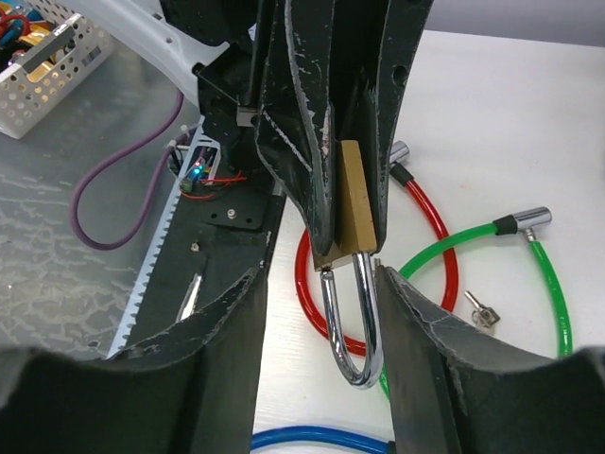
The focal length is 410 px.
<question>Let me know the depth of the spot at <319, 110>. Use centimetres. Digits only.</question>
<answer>17.4</answer>
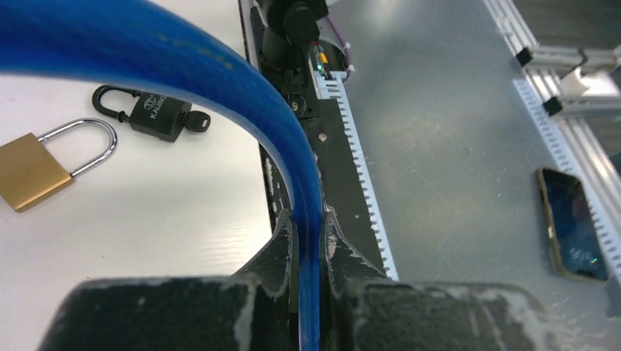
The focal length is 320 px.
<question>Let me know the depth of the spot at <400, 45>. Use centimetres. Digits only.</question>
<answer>53.1</answer>
